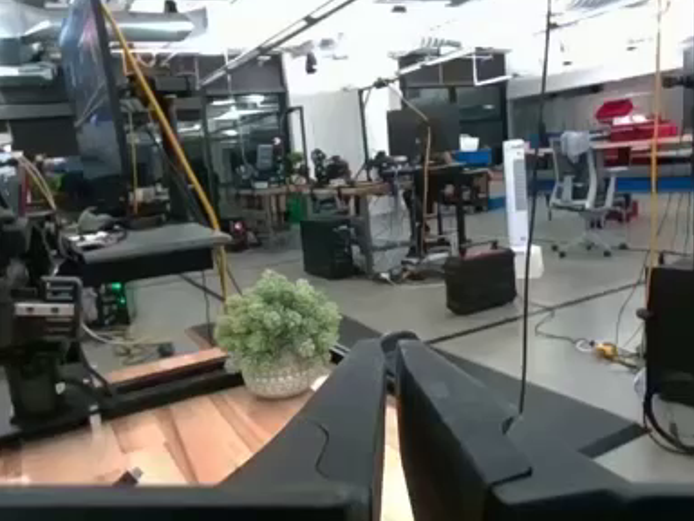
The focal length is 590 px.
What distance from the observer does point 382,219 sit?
5078 mm

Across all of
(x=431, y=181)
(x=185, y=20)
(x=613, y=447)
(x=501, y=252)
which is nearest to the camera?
(x=613, y=447)

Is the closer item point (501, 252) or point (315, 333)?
point (315, 333)

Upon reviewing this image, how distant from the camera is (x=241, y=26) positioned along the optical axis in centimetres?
548.1

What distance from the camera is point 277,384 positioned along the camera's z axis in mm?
682

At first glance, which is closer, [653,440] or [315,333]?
[315,333]

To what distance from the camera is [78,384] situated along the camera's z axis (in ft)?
2.28

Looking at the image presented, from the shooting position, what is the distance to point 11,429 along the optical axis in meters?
0.64

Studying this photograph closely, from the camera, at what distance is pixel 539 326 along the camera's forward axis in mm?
3559

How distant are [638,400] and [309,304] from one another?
2.25 meters

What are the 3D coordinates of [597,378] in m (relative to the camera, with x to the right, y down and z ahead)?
(1.162, 0.550, 2.725)

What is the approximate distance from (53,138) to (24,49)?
79.2 centimetres

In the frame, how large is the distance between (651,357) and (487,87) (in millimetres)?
3512

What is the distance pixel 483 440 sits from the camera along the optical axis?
0.226 ft

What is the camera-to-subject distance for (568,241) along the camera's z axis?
5.42 m

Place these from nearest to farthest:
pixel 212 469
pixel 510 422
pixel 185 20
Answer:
pixel 510 422
pixel 212 469
pixel 185 20

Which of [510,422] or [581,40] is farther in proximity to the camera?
[581,40]

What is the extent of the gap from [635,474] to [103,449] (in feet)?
6.07

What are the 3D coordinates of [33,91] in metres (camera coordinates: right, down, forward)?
(-2.827, -1.523, 5.212)

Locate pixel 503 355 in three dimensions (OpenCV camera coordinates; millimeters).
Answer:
(824, 501, 3104)

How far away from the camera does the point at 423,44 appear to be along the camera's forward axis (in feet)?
18.10

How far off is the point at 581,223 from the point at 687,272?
3601mm

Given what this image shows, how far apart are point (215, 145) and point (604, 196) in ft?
11.85
